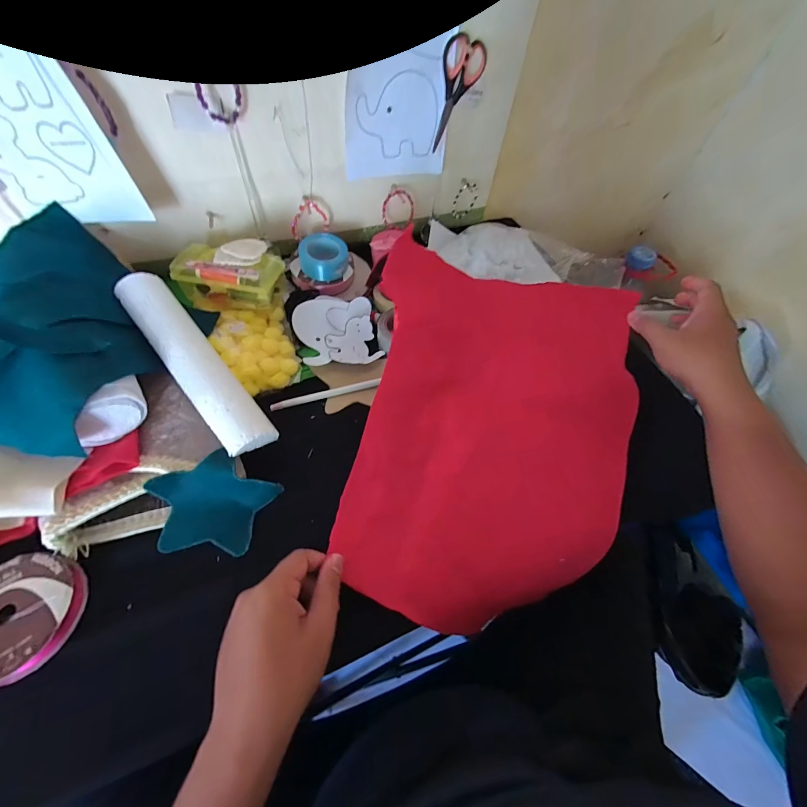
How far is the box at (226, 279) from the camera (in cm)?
46.3
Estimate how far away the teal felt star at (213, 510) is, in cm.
34.2
